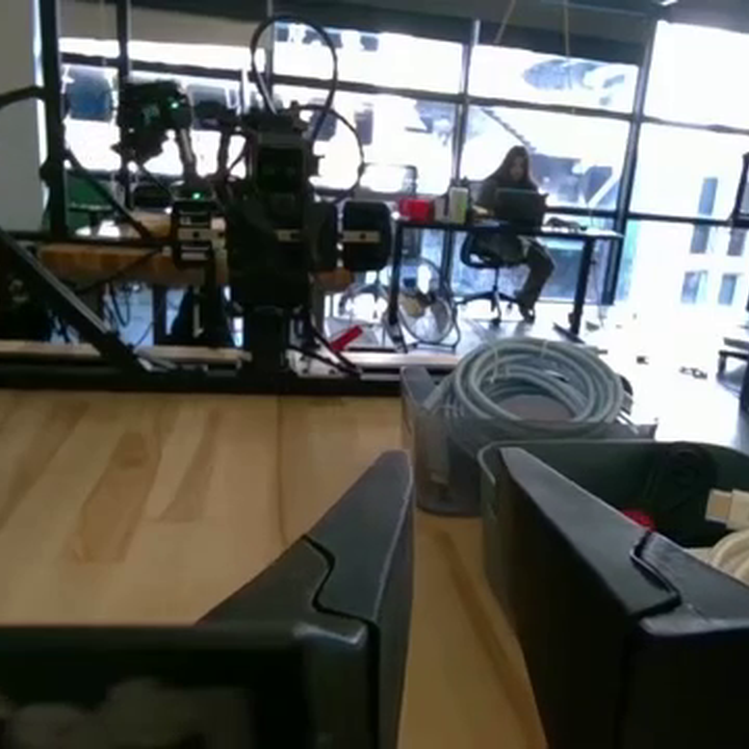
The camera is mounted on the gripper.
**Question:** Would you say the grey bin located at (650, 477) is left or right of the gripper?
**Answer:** The grey bin located at (650, 477) is positioned to the gripper's right.

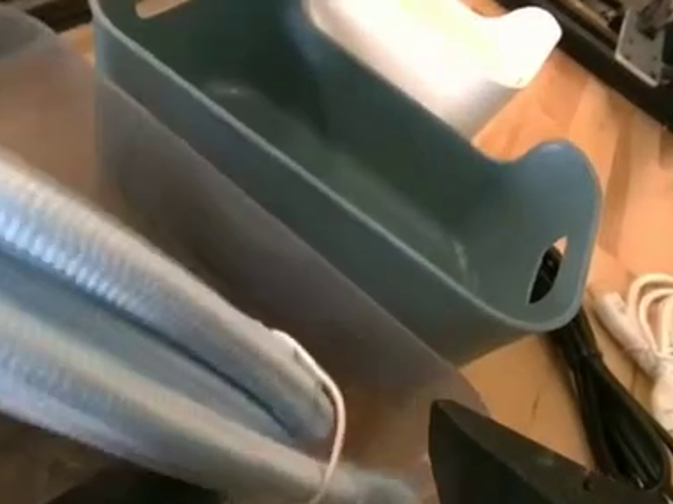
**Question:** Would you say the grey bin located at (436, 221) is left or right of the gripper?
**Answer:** The grey bin located at (436, 221) is positioned to the gripper's right.

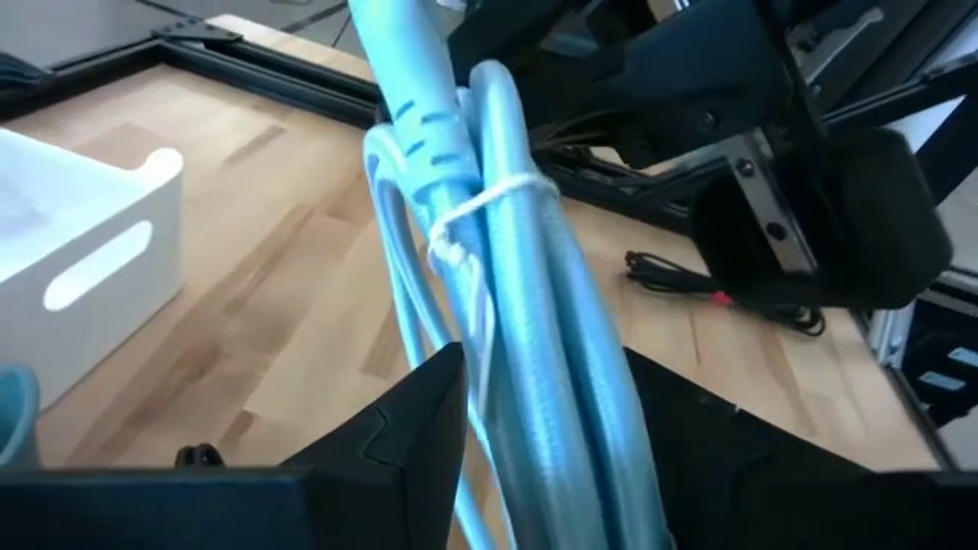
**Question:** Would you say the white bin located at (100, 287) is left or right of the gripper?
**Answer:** The white bin located at (100, 287) is positioned to the gripper's left.

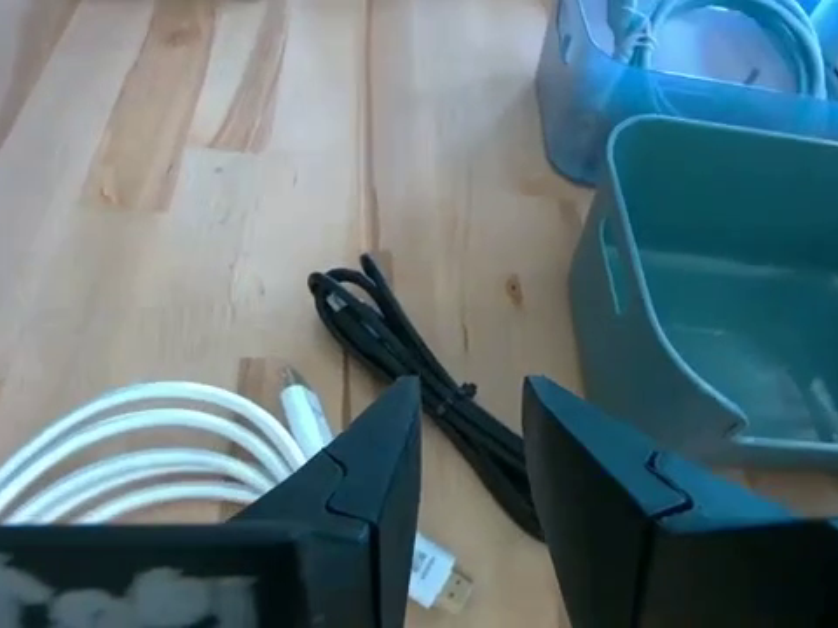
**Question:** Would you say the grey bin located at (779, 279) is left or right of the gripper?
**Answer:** The grey bin located at (779, 279) is positioned to the gripper's right.

